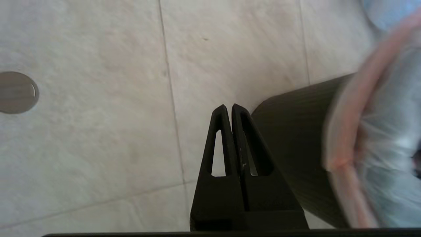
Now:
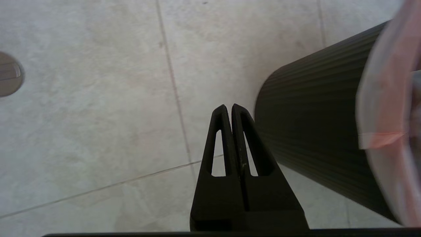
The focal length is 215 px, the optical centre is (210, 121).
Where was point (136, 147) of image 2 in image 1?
[135, 166]
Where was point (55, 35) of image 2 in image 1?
[71, 60]
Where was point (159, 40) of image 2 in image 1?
[163, 70]
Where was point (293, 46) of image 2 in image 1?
[281, 80]
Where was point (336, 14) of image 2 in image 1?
[319, 55]
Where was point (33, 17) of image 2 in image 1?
[53, 44]
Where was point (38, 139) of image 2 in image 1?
[44, 153]
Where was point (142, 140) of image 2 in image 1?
[141, 158]
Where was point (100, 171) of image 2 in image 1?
[99, 187]
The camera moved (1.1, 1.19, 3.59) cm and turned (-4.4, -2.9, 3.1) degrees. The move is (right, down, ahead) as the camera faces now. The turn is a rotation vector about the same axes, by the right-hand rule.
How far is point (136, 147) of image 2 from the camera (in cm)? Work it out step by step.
Match in image 1: (135, 166)
Lens distortion: small
With the camera's turn undone = (135, 166) rotated by (4.4, 2.9, -3.1) degrees = (150, 152)
Disparity in x = 150 - 136 = 14 px
Pixels from centre = 150 - 210 = -60 px
Depth = (focal length * move right - pixels from centre * move ahead) / disparity = (215 * 1.1 - (-60) * 3.59) / 14 = (236.5 - (-215.4)) / 14 = 451.9 / 14 = 32.3 cm
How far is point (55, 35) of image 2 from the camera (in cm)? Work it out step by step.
Match in image 1: (71, 60)
Lens distortion: small
With the camera's turn undone = (71, 60) rotated by (4.4, 2.9, -3.1) degrees = (79, 51)
Disparity in x = 79 - 55 = 24 px
Pixels from centre = 79 - 210 = -131 px
Depth = (focal length * move right - pixels from centre * move ahead) / disparity = (215 * 1.1 - (-131) * 3.59) / 24 = (236.5 - (-470.29)) / 24 = 706.79 / 24 = 29.4 cm
